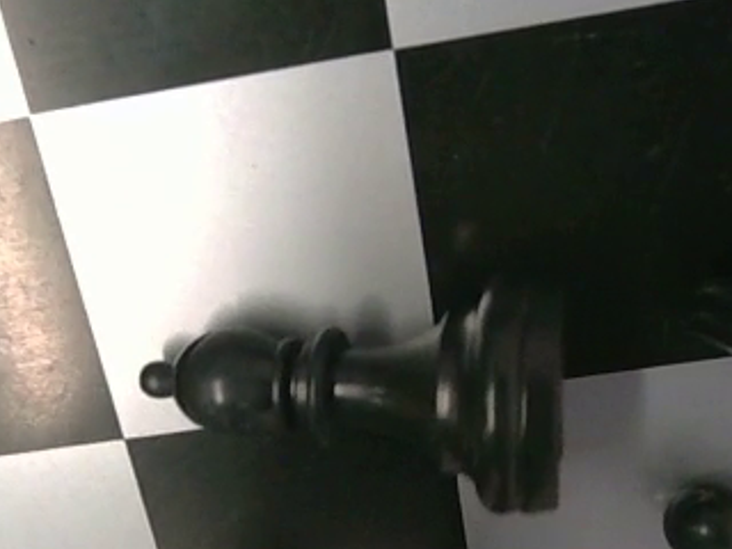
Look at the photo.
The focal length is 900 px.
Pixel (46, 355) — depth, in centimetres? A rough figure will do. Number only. 8
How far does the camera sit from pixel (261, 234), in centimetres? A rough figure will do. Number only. 8
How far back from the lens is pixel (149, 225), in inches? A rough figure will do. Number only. 3
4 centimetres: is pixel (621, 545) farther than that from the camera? Yes.
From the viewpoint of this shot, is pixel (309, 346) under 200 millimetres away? Yes.
